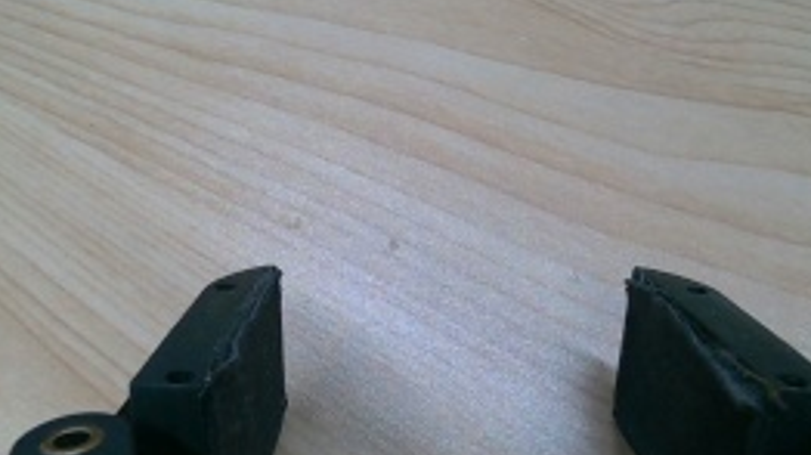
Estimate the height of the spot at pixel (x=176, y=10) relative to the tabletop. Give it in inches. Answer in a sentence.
Its height is 0.0in.
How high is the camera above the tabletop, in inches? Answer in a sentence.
It's 4.1in up.
